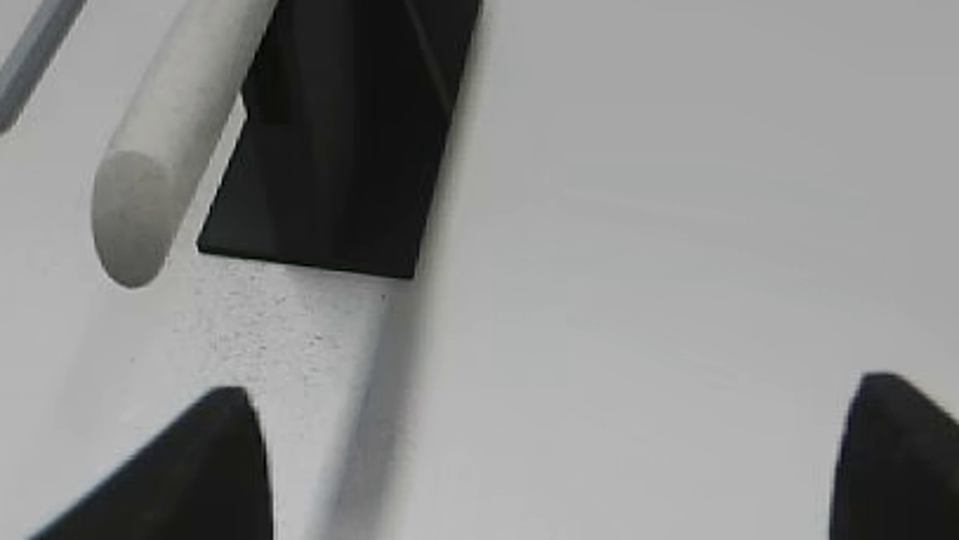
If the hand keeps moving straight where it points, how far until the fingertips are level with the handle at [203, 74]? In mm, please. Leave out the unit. 171
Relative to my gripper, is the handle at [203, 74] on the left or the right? left
